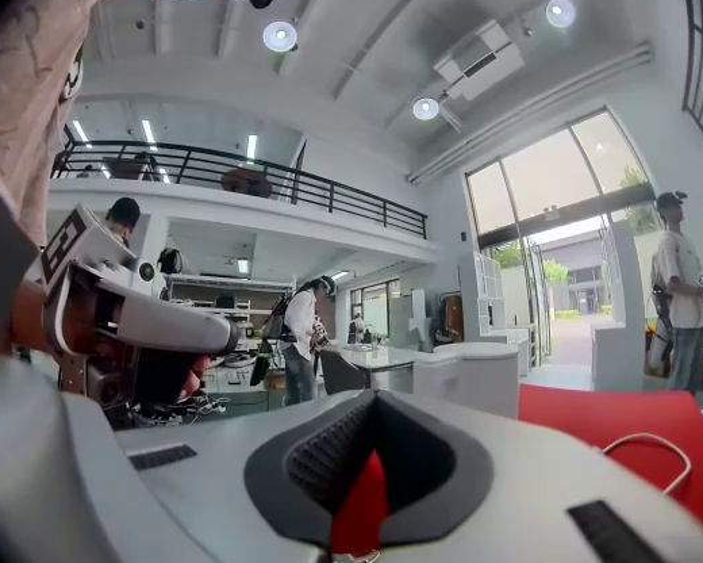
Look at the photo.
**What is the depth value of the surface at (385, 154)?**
Around 3.94 metres

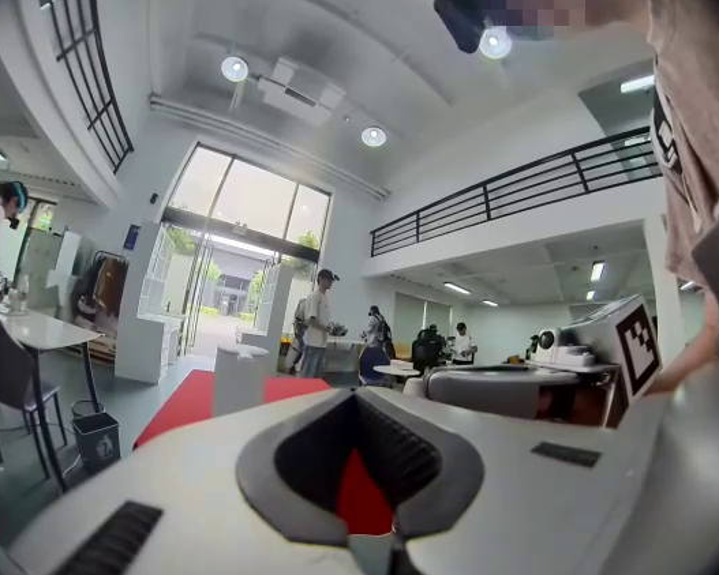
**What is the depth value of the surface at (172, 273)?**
Around 2.68 metres

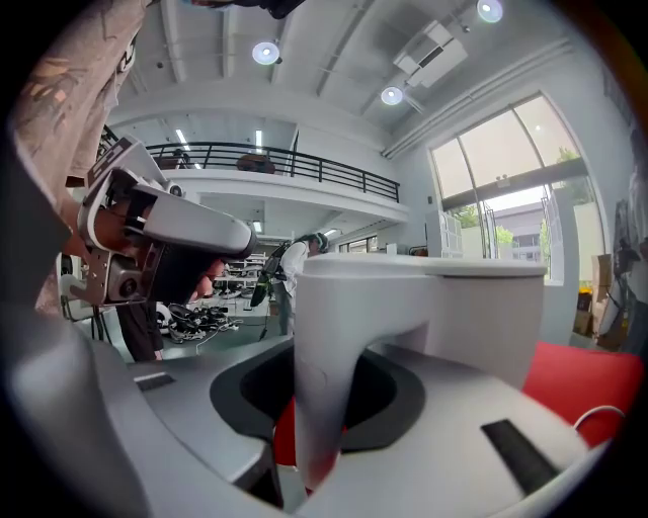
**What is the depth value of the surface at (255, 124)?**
Around 3.23 metres

